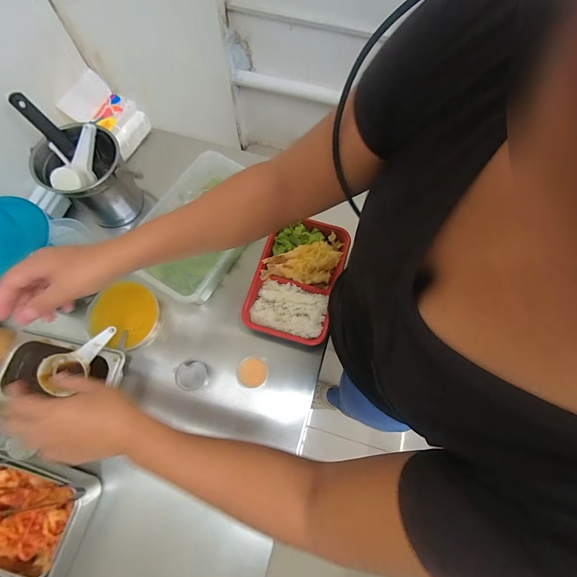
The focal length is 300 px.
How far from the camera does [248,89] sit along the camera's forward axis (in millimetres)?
1336

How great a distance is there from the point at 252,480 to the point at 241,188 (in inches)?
11.55

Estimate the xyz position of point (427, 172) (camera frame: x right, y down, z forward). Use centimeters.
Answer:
(13.0, -10.9, 28.6)

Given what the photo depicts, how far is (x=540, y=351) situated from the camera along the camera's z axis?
151mm

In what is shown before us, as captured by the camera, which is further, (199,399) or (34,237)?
(199,399)

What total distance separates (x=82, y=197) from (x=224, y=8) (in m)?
0.985

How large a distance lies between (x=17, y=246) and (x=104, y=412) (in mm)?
279

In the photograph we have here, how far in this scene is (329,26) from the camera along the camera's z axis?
3.365ft

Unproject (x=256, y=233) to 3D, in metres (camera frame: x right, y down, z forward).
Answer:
(-0.040, -0.067, 0.374)

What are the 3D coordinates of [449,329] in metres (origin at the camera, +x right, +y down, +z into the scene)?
(0.104, 0.027, 0.197)

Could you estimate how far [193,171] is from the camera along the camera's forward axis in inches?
21.90

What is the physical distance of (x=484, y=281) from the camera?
7.10 inches

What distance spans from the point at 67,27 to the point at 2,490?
0.765 metres

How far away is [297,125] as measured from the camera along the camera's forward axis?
1521 mm

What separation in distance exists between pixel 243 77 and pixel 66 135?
1.025 m

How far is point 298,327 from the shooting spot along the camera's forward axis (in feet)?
1.624

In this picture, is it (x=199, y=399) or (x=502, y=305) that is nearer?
(x=502, y=305)

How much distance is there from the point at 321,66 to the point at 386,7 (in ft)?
0.910

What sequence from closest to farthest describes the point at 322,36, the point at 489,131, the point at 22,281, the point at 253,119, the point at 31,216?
the point at 489,131
the point at 22,281
the point at 31,216
the point at 322,36
the point at 253,119

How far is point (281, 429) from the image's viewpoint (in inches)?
22.46

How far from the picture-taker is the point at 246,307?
50.7 centimetres

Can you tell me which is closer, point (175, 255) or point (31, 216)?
point (175, 255)

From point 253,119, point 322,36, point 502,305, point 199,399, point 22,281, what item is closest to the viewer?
point 502,305
